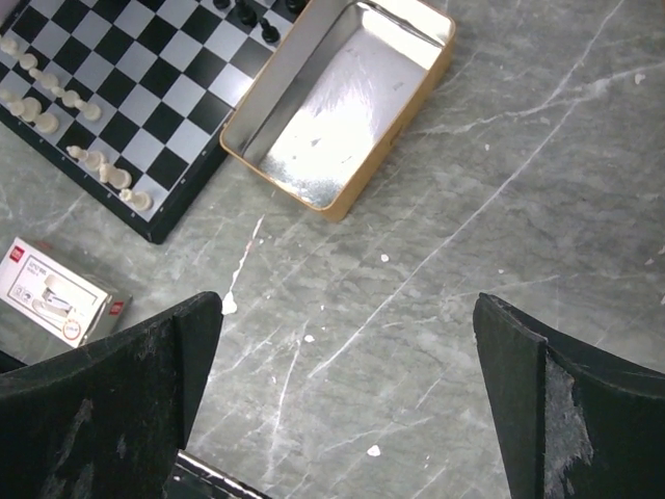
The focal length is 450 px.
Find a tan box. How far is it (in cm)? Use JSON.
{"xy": [48, 288], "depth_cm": 38.7}
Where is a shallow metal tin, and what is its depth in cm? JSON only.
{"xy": [347, 78], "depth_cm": 41.3}
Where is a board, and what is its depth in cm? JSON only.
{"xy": [161, 59], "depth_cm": 42.4}
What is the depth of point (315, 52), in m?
0.41
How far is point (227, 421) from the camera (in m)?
0.39
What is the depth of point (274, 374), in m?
0.39
